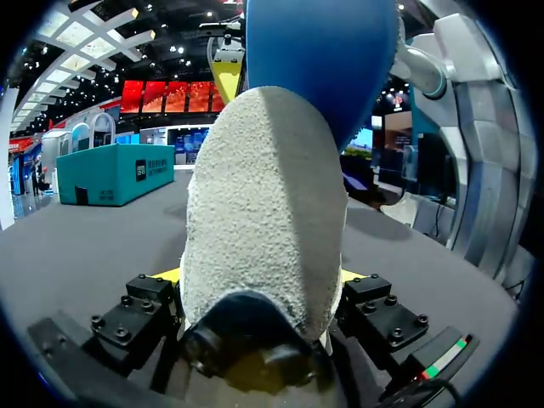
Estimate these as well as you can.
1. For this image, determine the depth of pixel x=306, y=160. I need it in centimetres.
approximately 5.5 cm
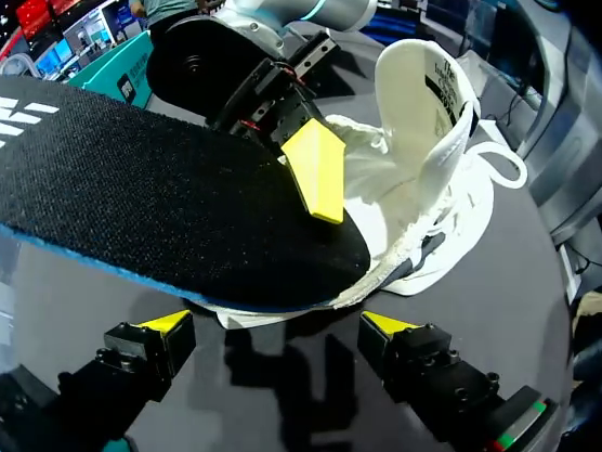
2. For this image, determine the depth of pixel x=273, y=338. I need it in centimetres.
approximately 16.4 cm
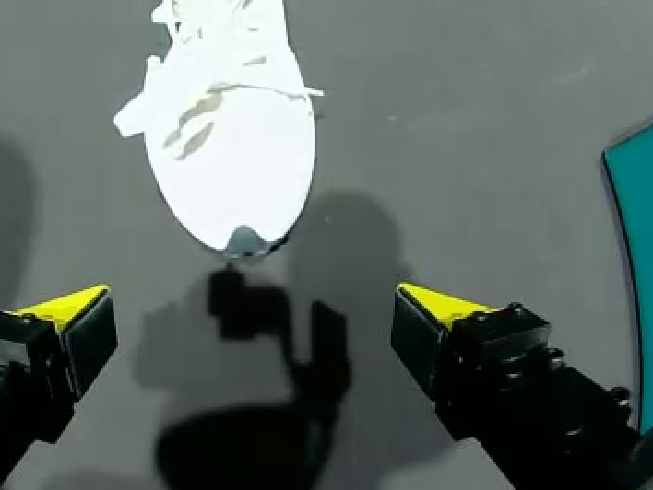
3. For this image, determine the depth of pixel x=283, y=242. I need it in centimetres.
approximately 25.0 cm
